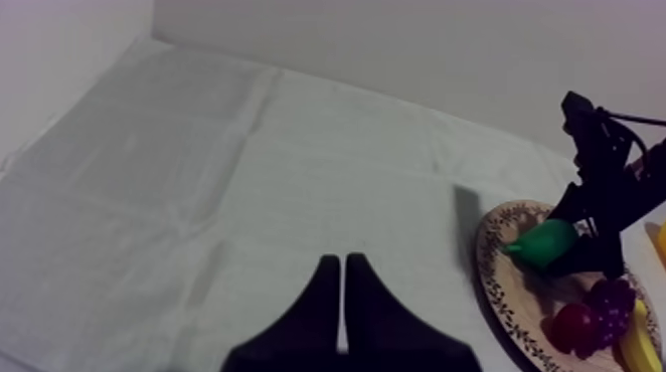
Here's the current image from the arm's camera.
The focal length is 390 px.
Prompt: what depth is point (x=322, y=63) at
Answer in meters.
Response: 0.640 metres

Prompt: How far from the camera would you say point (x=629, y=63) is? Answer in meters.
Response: 0.601 metres

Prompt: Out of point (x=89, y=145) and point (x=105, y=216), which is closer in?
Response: Point (x=105, y=216)

